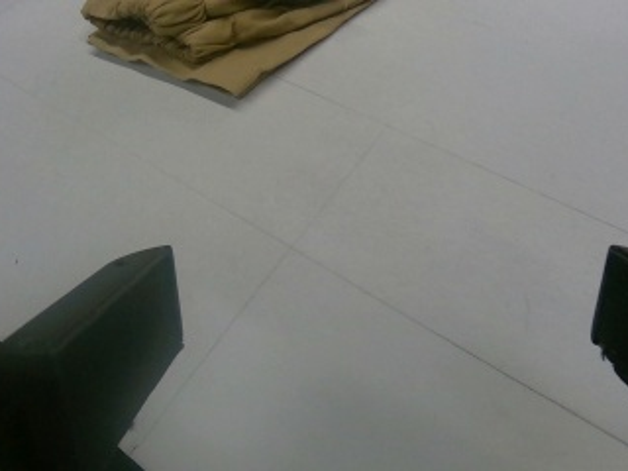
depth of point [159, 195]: 0.234 metres
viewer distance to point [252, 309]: 0.197 metres
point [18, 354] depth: 0.060 metres
